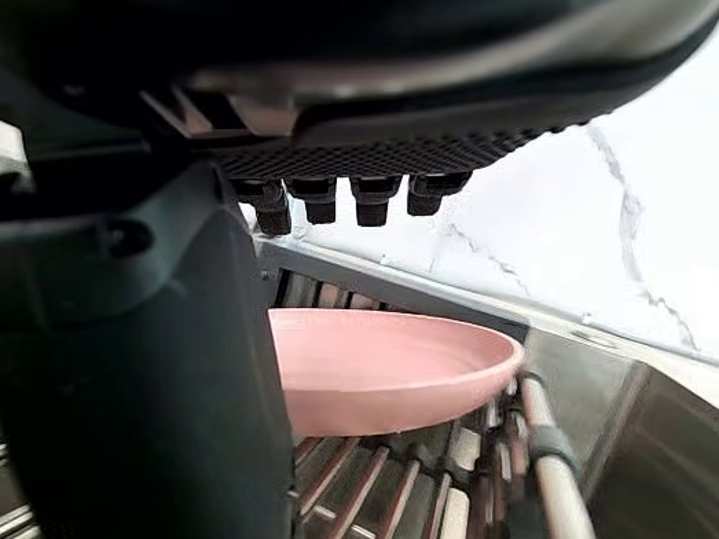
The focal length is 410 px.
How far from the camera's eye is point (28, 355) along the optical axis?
0.132 feet

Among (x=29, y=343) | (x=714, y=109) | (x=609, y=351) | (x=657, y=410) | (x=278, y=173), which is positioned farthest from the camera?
(x=714, y=109)

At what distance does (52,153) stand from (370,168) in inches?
1.98

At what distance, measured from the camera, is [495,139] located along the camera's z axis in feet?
0.217

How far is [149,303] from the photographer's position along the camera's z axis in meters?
0.044

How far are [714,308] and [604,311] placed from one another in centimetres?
9.0

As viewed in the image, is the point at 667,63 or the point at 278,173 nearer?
the point at 667,63

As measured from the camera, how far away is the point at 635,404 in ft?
0.838

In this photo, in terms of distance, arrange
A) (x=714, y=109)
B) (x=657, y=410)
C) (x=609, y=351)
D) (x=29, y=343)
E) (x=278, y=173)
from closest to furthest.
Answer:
(x=29, y=343), (x=278, y=173), (x=657, y=410), (x=609, y=351), (x=714, y=109)

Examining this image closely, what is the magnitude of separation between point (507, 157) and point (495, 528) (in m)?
0.400

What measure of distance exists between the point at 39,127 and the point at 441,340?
23.1cm

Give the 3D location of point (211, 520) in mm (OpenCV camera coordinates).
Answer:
(-19, 33, 52)

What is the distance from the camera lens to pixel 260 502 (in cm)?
5.9

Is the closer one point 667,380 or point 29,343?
point 29,343

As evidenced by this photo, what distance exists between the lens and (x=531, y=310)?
432 mm

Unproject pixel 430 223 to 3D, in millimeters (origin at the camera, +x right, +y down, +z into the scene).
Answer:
(79, -51, 465)

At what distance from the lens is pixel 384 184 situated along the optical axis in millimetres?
123

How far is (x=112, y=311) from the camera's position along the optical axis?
42mm

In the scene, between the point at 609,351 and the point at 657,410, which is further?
the point at 609,351

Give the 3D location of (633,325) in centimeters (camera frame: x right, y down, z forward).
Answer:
(26.5, 5.4, 40.7)

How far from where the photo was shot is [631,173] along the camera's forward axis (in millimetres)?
408

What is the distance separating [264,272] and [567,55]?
31.4 centimetres

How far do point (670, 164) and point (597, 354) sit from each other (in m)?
0.239
